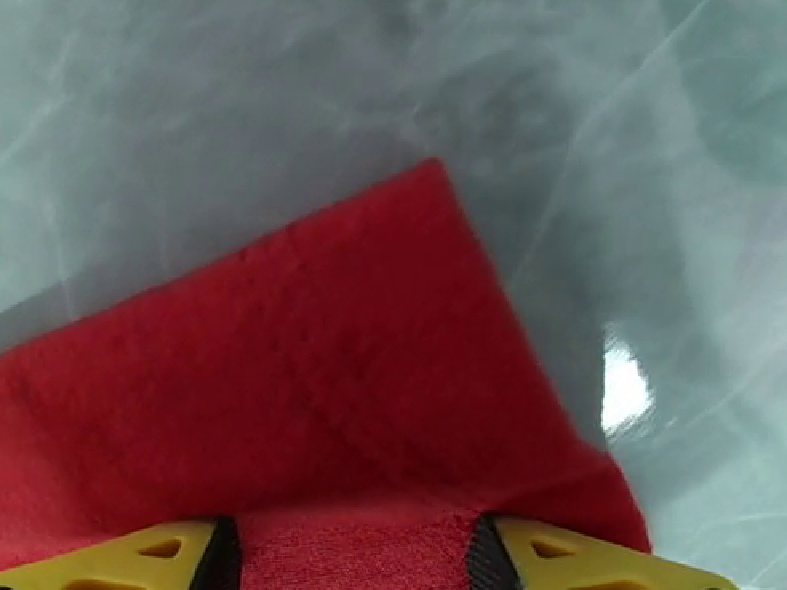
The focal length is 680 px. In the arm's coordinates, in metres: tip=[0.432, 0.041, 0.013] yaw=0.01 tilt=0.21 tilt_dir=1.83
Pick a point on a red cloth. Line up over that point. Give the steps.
Red cloth: pixel (338, 390)
Where the gripper would land: (371, 534)
Gap right in the picture ≈ -0.005 m
Gap up in the picture ≈ 0.026 m
Picture right, in the arm's axes = (cos(yaw), sin(yaw)) = (cos(0.01), sin(0.01)) = (1.000, 0.010)
Picture up, in the arm's axes = (-sin(yaw), cos(yaw)) = (-0.010, 1.000)
Move = gap right * picture right + gap up * picture up = -0.005 * (1.000, 0.010) + 0.026 * (-0.010, 1.000) = (-0.005, 0.026) m
New position = tip + move = (0.432, 0.041) + (-0.005, 0.026) = (0.427, 0.067) m
Length of the move = sqrt((-0.005)^2 + 0.026^2) = 0.026 m
Lined up before the move (within 0.02 m)? 0.026 >= 0.02, so no
